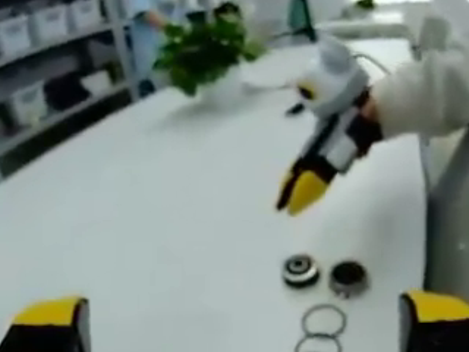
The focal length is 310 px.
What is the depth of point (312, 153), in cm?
35.8
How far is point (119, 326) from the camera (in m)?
0.311
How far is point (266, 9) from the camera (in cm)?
502.2
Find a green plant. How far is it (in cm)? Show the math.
Position in the image: (200, 52)
Edge pixels: (162, 71), (241, 25)
Span in pixels = sqrt((241 - 162)^2 + (71 - 25)^2) = 91 px
Actual span ≈ 28.5 cm
Depth = focal length * actual span / span in pixels = 310 * 28.5 / 91 = 97.1 cm
